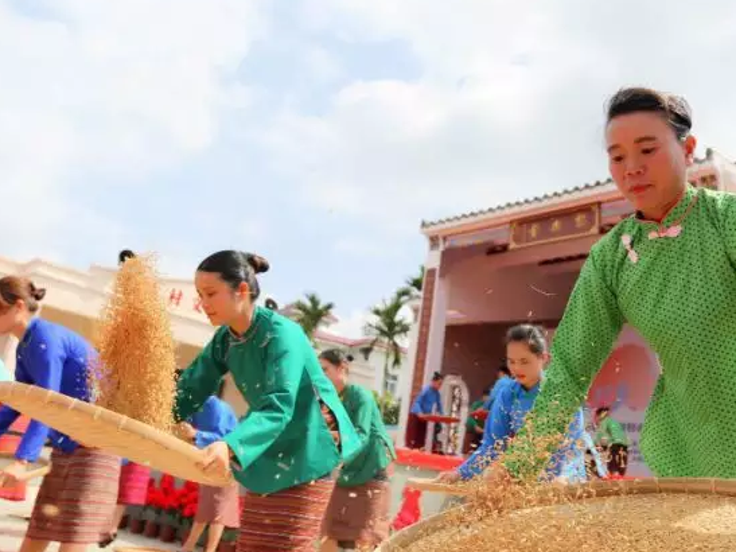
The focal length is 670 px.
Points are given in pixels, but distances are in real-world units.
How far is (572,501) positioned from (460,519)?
0.89 feet

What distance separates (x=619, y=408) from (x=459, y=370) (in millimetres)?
4999

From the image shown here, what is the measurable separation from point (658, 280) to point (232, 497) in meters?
5.23

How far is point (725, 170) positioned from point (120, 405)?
9.44m

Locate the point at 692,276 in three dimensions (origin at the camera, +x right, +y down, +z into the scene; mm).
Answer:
(796, 2, 1573)

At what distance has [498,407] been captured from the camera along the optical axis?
4.02 m

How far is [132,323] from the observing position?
2989 mm

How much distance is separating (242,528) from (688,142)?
2.02 metres

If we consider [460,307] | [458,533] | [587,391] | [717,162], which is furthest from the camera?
[460,307]

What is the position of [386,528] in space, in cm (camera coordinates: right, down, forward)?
(15, 185, 493)

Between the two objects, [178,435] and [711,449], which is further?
[178,435]

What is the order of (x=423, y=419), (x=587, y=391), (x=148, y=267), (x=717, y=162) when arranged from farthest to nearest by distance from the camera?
1. (x=423, y=419)
2. (x=717, y=162)
3. (x=148, y=267)
4. (x=587, y=391)

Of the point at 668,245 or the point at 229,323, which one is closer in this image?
the point at 668,245

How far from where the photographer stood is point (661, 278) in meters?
1.65

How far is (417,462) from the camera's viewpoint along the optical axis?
7270mm

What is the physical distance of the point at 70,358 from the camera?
11.6 ft

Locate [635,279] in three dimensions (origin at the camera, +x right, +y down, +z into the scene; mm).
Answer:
(713, 10, 1721)

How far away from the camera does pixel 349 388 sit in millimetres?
4996

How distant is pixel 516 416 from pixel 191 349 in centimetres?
1614

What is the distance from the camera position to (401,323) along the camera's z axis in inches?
1174

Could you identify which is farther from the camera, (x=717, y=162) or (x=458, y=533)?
(x=717, y=162)

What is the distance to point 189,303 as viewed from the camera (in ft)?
63.1

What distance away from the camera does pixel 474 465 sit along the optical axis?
2.43 m
